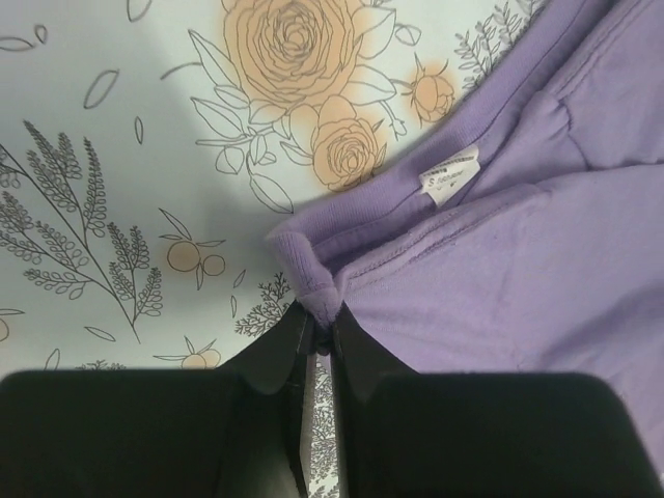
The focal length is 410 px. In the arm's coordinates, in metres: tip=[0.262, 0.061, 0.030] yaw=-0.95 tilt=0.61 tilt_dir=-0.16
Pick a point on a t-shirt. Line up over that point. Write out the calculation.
T-shirt: at (529, 272)
Spot straight below the gripper: (303, 282)
Gap right in the picture ≈ 0.129 m
Gap up in the picture ≈ -0.022 m (as if seen from straight overhead; perspective puts the point's pixel above the landing spot)
Picture right, in the arm's axes = (cos(yaw), sin(yaw)) = (cos(-0.95), sin(-0.95)) = (0.582, -0.813)
Picture up, in the arm's axes = (-sin(yaw), cos(yaw)) = (0.813, 0.582)
Move = gap right × picture right + gap up × picture up = 0.129 × (0.582, -0.813) + (-0.022) × (0.813, 0.582) = (0.057, -0.118) m
Target = tip + move = (0.262, 0.061) + (0.057, -0.118) = (0.319, -0.057) m
Length of the move = √(0.057² + (-0.118)²) = 0.131 m
Lined up already (within 0.02 m)? 0.131 ≥ 0.02, so no
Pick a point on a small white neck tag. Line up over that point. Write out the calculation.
Small white neck tag: at (446, 178)
Spot straight below the gripper: (303, 282)
Gap right in the picture ≈ 0.061 m
Gap up in the picture ≈ 0.036 m
Picture right, in the arm's axes = (cos(yaw), sin(yaw)) = (cos(-0.95), sin(-0.95)) = (0.582, -0.813)
Picture up, in the arm's axes = (-sin(yaw), cos(yaw)) = (0.813, 0.582)
Move = gap right × picture right + gap up × picture up = 0.061 × (0.582, -0.813) + 0.036 × (0.813, 0.582) = (0.065, -0.029) m
Target = tip + move = (0.262, 0.061) + (0.065, -0.029) = (0.327, 0.032) m
Length of the move = √(0.065² + (-0.029)²) = 0.071 m
Lined up already (within 0.02 m)? 0.071 ≥ 0.02, so no
